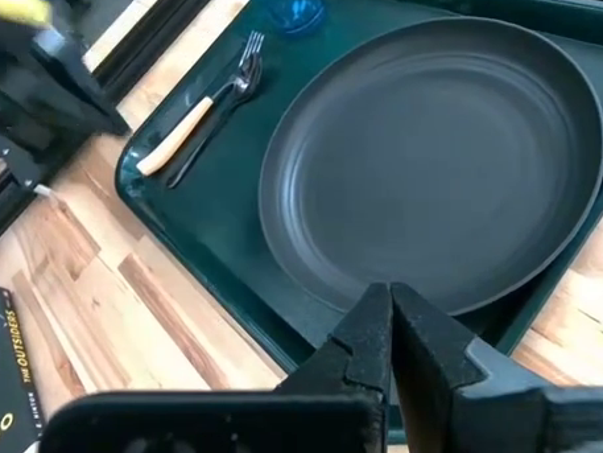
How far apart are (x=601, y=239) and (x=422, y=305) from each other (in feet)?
0.743

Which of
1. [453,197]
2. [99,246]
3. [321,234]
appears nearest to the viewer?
[453,197]

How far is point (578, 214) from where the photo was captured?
233 millimetres

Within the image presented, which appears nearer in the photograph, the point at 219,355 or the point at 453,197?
the point at 453,197

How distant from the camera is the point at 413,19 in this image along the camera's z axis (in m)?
0.410

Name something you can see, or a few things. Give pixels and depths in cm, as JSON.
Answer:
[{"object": "dark spoon", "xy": [248, 83], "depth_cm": 47.8}, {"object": "fork", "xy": [180, 134], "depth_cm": 49.8}]

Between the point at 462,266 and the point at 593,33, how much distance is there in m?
0.211

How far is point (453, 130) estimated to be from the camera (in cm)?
32.8

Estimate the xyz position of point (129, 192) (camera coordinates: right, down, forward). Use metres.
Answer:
(-0.182, -0.037, 0.484)

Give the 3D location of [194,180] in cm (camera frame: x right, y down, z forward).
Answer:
(-11.1, -4.9, 46.8)

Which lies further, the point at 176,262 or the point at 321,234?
the point at 176,262

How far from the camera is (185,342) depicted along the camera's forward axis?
37.8 cm

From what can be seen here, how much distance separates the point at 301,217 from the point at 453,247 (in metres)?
0.127

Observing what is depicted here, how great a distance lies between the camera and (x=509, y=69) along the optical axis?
0.315m

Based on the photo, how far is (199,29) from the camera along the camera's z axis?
0.597 metres

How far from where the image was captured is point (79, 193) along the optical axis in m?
0.555

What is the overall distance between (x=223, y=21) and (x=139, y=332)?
0.405 m

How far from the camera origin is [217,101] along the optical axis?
502 mm
